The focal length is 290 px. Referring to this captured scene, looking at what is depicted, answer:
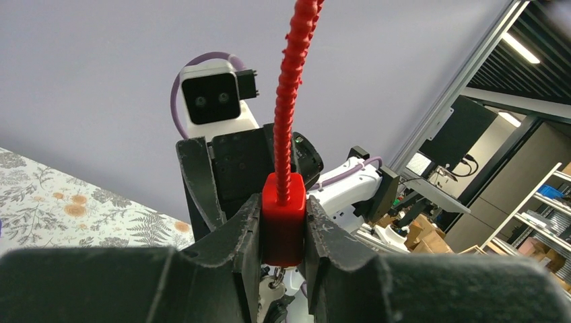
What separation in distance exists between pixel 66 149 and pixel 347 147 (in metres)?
0.721

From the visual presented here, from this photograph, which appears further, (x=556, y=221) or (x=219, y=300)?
(x=556, y=221)

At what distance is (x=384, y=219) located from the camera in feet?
4.827

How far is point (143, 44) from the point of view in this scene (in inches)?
25.81

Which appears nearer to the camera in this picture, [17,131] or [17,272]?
[17,272]

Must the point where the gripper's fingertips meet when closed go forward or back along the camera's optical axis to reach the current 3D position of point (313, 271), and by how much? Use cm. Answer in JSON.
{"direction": "back", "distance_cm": 5.4}

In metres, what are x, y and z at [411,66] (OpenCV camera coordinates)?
(0.321, -0.252, 0.743)

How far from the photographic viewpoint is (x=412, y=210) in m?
1.393

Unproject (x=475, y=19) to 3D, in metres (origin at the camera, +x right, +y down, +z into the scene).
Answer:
(0.474, -0.365, 0.721)

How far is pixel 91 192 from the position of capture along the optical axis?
691 mm

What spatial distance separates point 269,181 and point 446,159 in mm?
940

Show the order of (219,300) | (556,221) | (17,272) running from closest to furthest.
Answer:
(17,272) → (219,300) → (556,221)

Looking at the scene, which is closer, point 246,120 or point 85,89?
point 246,120

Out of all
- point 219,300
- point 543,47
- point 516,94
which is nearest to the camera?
point 219,300

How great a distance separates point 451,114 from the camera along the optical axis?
0.903 meters

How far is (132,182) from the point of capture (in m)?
0.765

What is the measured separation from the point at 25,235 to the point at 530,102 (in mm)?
5062

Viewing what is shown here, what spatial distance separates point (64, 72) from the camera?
65.6 cm

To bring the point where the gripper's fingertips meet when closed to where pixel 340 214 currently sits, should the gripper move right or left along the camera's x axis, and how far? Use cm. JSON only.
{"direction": "right", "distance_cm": 9.6}

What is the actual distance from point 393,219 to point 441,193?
47.5 cm

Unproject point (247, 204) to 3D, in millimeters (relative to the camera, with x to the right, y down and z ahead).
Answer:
(-17, 18, 126)

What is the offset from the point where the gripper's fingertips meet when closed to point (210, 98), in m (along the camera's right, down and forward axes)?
(-0.058, -0.071, 0.079)

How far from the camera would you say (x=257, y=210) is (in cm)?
11.8

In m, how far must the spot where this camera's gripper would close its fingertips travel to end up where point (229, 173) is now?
0.075

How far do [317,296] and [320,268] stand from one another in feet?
0.045

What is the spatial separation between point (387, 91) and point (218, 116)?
0.631 meters

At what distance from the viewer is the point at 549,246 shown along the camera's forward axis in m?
3.306
